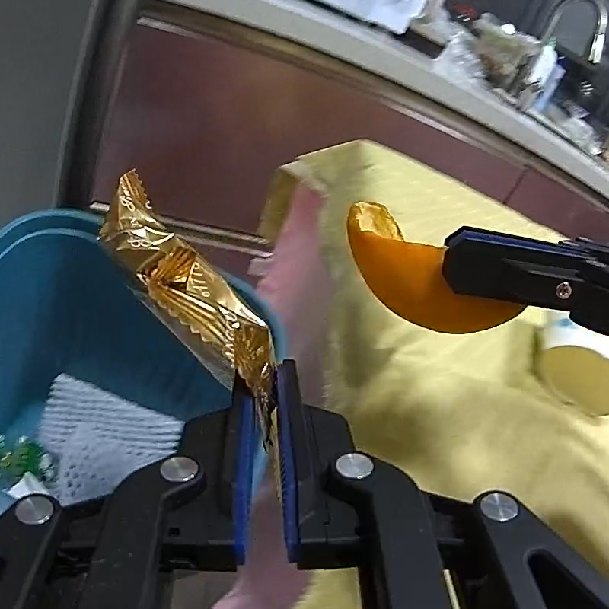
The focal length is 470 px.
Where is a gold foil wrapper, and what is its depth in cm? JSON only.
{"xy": [182, 291], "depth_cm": 14.1}
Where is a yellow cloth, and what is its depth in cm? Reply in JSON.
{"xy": [448, 412], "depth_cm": 20.5}
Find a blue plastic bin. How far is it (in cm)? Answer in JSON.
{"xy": [13, 314], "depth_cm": 29.1}
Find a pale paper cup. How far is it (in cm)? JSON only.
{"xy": [580, 365], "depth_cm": 23.7}
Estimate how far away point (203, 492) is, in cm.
7.8
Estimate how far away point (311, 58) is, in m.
0.60
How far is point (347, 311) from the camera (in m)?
0.29
